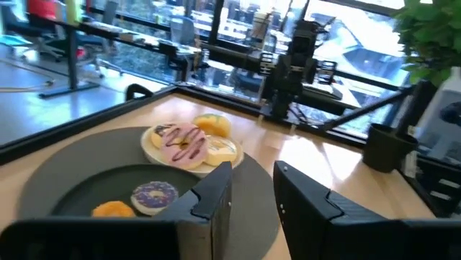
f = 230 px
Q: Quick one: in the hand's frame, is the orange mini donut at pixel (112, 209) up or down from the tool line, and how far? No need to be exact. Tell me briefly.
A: A correction of 110 millimetres down.
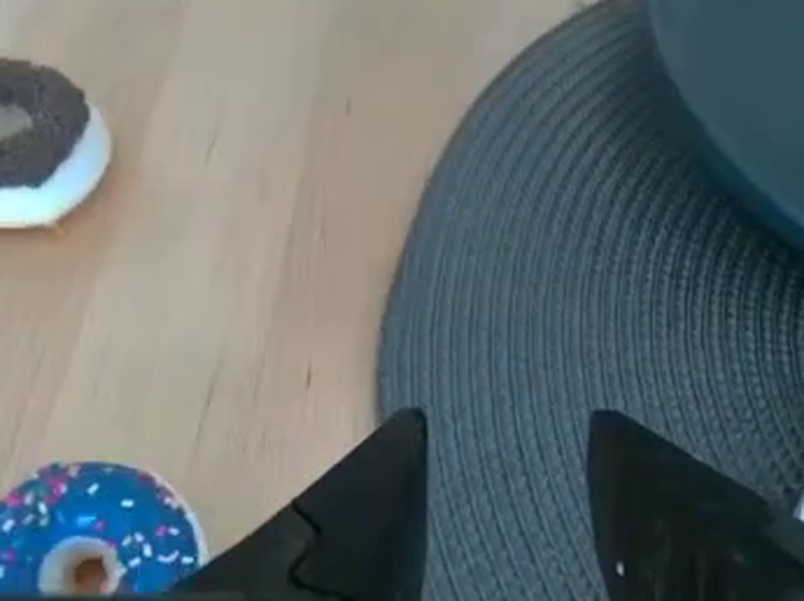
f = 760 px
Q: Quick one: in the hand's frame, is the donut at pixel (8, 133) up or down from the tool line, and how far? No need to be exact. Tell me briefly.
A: A correction of 38 millimetres up.
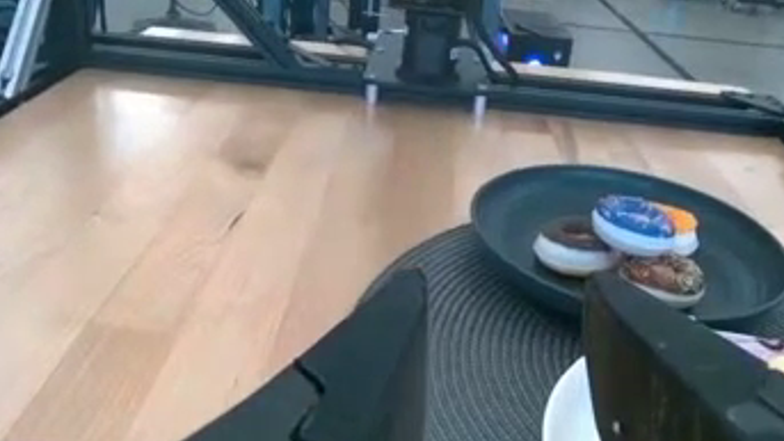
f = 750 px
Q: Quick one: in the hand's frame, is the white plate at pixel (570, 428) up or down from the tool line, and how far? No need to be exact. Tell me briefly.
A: A correction of 142 millimetres down.
